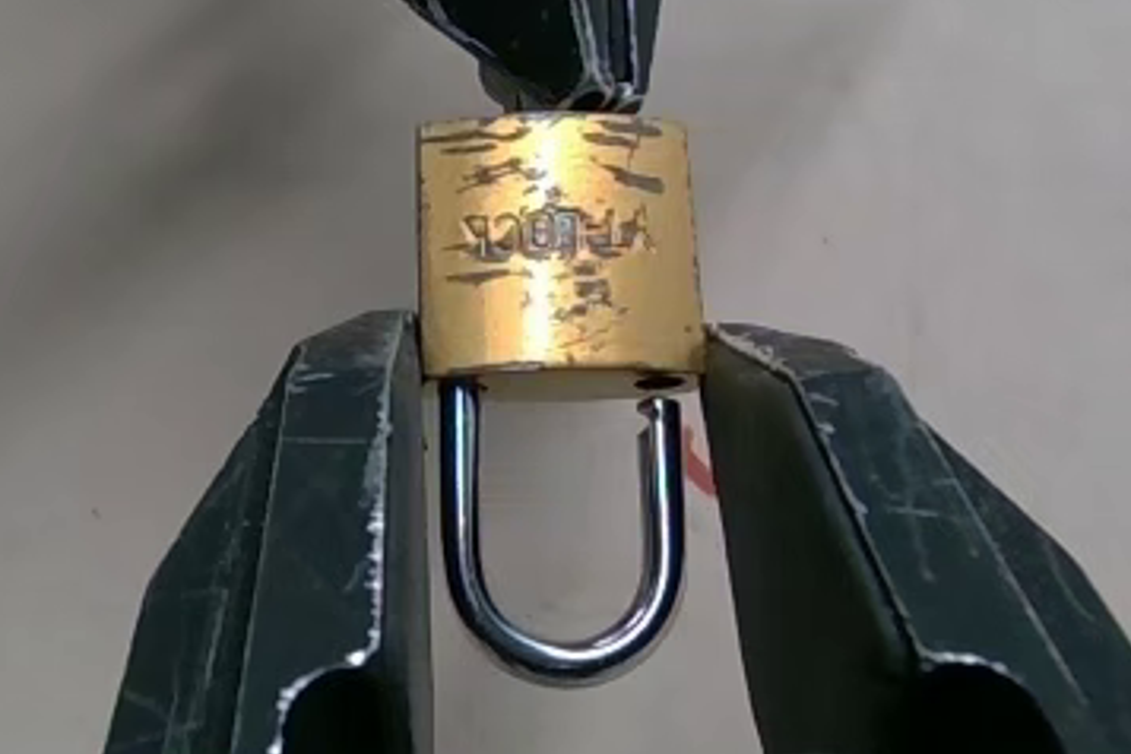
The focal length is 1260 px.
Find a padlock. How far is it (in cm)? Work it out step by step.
Location: (559, 213)
Edge pixels: (556, 114), (571, 684)
Size in the image = √((571 − 556)² + (684 − 114)²) = 570 px
True size ≈ 4.7 cm
Depth = focal length × true size ÷ size in the image = 1260 × 4.7 ÷ 570 = 10.4 cm
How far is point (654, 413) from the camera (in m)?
0.110
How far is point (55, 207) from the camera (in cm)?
21.2
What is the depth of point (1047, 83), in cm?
28.8
